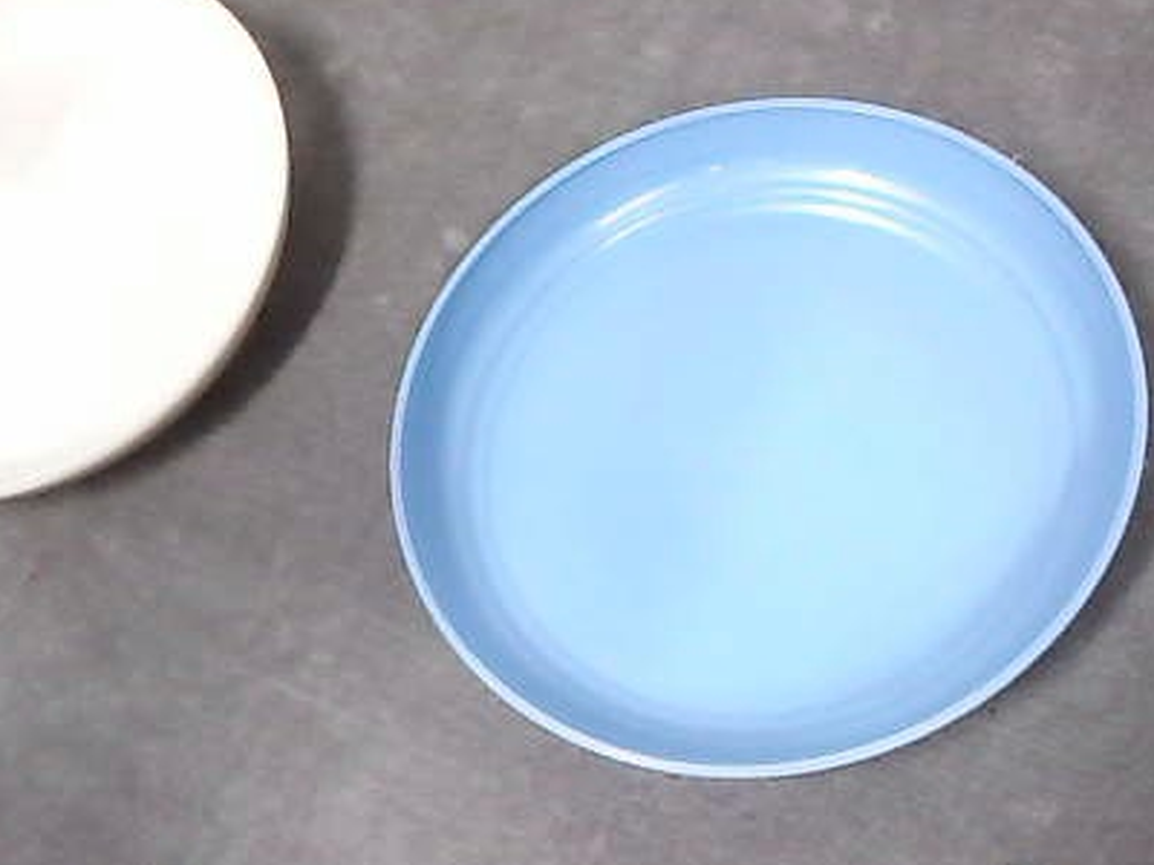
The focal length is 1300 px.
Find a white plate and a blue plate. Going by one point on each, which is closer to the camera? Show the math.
White plate: at (10, 220), depth: about 45.0 cm
Blue plate: at (771, 436), depth: about 37.0 cm
Compare the depths: 37.0 < 45.0
Closer to the camera: blue plate
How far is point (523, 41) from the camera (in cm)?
44.2
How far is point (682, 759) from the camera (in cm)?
32.8
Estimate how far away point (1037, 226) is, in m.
0.353
